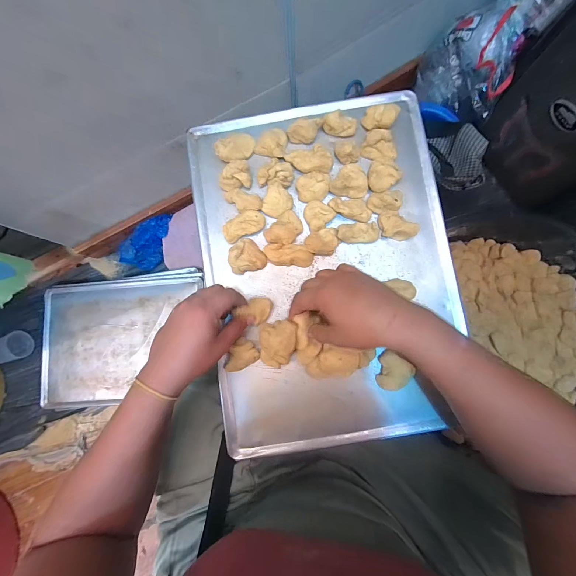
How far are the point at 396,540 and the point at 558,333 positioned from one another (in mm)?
634

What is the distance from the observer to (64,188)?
1.910 ft

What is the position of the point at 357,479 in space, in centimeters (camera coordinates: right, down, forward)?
(11.1, 30.7, 44.3)

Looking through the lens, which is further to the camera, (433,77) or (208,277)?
(433,77)

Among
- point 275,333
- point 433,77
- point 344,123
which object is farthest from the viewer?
point 433,77

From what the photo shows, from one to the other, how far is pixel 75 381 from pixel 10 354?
204 millimetres

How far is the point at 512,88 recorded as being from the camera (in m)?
0.605

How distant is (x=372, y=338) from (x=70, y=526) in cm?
34.6

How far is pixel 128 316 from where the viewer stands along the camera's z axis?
0.828 meters

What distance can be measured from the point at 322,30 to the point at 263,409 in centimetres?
69.5

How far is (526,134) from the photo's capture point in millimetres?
627

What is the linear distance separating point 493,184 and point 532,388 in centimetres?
71.4

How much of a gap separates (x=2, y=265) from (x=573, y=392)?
120.4 cm

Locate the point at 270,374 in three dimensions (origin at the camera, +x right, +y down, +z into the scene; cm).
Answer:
(-2.3, 11.5, 36.5)

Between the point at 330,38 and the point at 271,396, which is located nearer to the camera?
the point at 271,396

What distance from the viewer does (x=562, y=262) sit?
0.650 metres

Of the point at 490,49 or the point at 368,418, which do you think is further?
the point at 490,49

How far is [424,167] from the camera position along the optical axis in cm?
37.8

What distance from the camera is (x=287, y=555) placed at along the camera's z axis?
0.241 metres

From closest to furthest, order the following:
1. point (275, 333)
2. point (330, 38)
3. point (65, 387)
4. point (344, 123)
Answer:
point (275, 333) < point (344, 123) < point (330, 38) < point (65, 387)

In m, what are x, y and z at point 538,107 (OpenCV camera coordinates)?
(0.528, -0.380, 0.582)

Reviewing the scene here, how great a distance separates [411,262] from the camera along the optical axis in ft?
1.225

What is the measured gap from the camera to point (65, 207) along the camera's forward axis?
2.006ft
